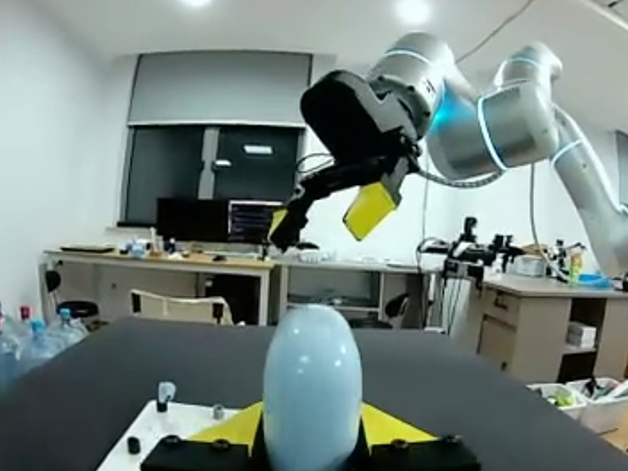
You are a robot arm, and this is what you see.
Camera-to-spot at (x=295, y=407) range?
0.08 m
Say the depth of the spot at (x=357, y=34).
2.52 m
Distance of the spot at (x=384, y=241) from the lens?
2.86 m
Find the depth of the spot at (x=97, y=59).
2.58 m
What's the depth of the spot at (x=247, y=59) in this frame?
2.91 m
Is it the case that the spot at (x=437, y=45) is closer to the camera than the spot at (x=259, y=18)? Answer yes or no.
yes
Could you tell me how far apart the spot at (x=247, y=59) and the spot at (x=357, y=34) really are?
0.97 m
